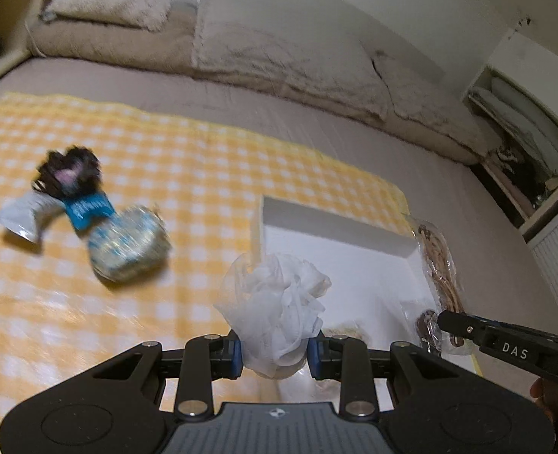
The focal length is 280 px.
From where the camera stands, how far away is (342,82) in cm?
84.6

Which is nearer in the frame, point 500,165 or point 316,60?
point 316,60

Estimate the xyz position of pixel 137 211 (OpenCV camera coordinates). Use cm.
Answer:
(-14.9, -2.0, 27.5)

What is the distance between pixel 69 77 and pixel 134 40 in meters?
0.214

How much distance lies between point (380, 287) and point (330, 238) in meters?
0.110

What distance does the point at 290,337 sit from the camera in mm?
116

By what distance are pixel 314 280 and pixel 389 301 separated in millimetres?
305

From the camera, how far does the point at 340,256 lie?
1.374ft

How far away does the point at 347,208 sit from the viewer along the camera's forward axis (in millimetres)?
524

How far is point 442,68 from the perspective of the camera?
1169 millimetres

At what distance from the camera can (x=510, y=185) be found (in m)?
1.107

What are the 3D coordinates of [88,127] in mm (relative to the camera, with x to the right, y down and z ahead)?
(-325, -181, 387)

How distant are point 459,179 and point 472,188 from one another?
0.320 ft

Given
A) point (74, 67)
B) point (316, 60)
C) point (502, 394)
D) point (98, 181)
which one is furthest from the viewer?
point (316, 60)

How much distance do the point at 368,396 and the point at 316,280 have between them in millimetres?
82

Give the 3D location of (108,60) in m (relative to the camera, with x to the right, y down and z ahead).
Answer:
(-0.446, -0.462, 0.559)

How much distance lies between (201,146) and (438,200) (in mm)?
701

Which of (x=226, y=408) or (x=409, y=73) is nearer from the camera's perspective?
(x=226, y=408)

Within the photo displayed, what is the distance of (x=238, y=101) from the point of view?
67.1 centimetres

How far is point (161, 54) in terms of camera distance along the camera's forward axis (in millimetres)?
612

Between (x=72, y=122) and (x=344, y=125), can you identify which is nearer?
(x=72, y=122)

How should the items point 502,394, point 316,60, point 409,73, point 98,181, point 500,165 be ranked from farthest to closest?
point 500,165 > point 409,73 > point 316,60 > point 98,181 > point 502,394

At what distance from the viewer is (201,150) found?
46.6cm
